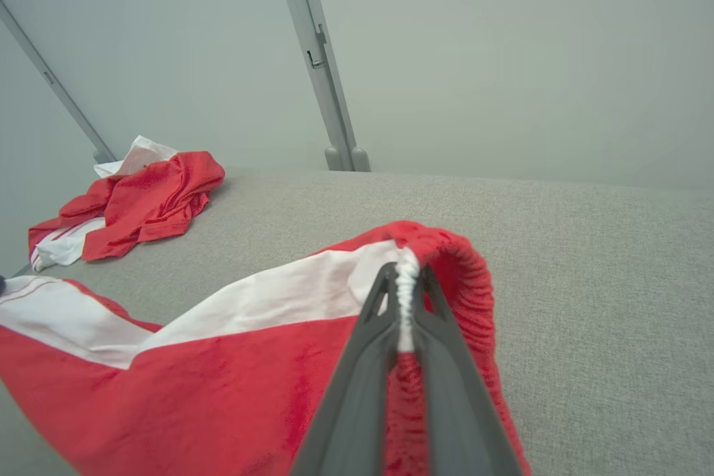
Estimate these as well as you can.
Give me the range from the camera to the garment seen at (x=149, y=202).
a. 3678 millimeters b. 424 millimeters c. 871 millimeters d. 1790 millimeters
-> b
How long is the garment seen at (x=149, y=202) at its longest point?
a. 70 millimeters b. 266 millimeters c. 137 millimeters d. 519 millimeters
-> b
